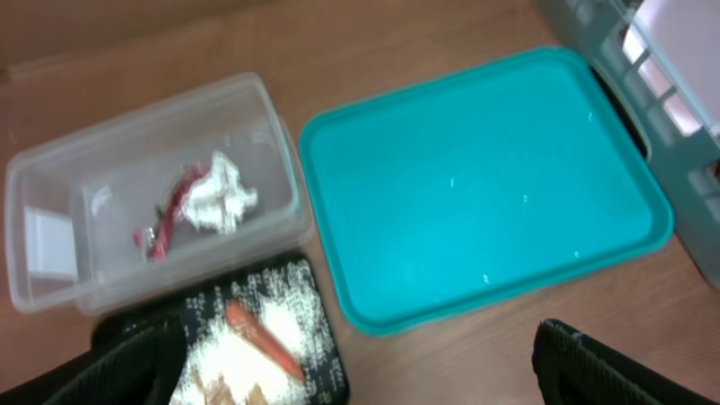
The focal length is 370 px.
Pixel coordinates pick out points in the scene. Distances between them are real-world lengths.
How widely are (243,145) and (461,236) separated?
31.7cm

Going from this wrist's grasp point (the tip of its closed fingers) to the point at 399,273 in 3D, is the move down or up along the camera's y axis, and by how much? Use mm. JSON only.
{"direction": "down", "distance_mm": 52}

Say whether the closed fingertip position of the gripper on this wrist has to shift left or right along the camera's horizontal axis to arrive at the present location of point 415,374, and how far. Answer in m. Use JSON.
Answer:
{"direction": "right", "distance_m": 0.063}

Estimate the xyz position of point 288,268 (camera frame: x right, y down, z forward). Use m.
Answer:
(-0.090, 0.081, 0.454)

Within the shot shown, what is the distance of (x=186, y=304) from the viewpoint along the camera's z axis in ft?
1.482

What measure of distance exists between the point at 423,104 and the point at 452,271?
231 mm

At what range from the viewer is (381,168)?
48.5 cm

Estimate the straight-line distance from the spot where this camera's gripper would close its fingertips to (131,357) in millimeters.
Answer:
51

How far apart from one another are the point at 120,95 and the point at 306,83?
0.290 metres

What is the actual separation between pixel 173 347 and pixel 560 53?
58.3cm

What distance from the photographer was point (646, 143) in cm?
44.0

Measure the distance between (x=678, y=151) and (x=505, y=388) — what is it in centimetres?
32.9

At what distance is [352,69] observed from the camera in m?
0.536

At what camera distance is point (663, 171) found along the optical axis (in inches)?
16.96

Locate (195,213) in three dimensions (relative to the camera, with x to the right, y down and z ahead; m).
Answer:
(-0.210, 0.013, 0.461)

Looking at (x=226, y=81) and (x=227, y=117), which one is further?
(x=227, y=117)

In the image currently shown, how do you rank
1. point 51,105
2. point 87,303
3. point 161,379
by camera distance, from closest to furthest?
point 161,379 < point 87,303 < point 51,105

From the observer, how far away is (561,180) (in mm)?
462

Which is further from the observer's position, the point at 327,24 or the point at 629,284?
the point at 327,24

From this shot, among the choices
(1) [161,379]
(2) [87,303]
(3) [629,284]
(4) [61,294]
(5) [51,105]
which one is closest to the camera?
(1) [161,379]

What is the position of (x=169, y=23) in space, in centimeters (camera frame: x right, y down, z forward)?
(-31.2, -29.3, 59.0)

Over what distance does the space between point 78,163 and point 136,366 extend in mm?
505

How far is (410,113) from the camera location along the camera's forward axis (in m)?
0.506

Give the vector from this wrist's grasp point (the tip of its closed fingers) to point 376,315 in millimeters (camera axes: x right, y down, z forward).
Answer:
(19, 99, 337)

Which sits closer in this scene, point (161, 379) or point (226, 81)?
point (161, 379)

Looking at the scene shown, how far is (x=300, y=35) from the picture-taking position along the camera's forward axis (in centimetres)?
56.2

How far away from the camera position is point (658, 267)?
428mm
